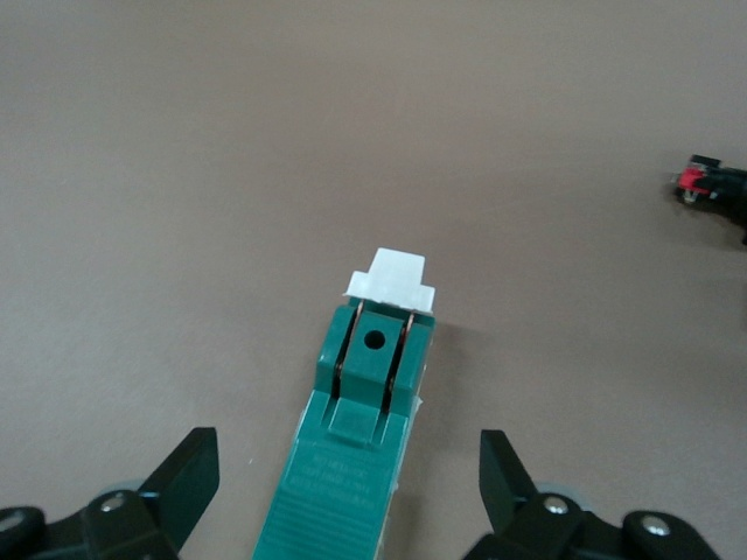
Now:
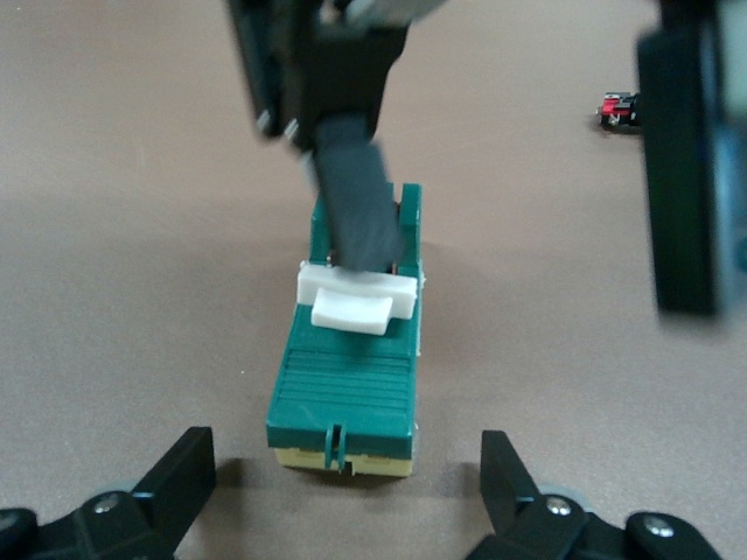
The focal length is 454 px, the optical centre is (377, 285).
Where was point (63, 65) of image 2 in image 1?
[130, 24]
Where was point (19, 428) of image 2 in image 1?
[80, 480]
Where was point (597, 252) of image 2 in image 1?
[607, 382]
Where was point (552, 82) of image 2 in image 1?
[644, 111]
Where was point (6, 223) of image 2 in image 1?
[74, 248]
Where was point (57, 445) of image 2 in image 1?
hidden
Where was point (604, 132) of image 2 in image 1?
[677, 205]
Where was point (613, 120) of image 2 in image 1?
[687, 198]
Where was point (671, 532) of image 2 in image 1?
on the gripper
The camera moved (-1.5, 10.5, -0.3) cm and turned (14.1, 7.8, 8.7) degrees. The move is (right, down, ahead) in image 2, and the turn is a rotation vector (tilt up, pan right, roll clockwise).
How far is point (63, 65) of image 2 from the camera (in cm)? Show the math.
In image 1: (130, 24)
Lens distortion: small
Corrected for the turn = (130, 24) rotated by (-14.1, -7.8, -8.7) degrees = (43, 183)
Shift in y = 183 - 65 = 118 px
Pixels from centre = 183 - 285 = -102 px
Depth = (focal length × move down - pixels from centre × move ahead) / shift = (454 × 10.5 - (-102) × (-0.3)) / 118 = (4767 - 30.6) / 118 = 4736.4 / 118 = 40.1 cm
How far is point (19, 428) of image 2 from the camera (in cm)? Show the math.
In image 1: (80, 480)
Lens distortion: small
Corrected for the turn = (80, 480) rotated by (-14.1, -7.8, -8.7) degrees = (-31, 732)
Shift in y = 732 - 428 = 304 px
Pixels from centre = 732 - 285 = 447 px
Depth = (focal length × move down - pixels from centre × move ahead) / shift = (454 × 10.5 - 447 × (-0.3)) / 304 = (4767 - (-134.1)) / 304 = 4901.1 / 304 = 16.1 cm
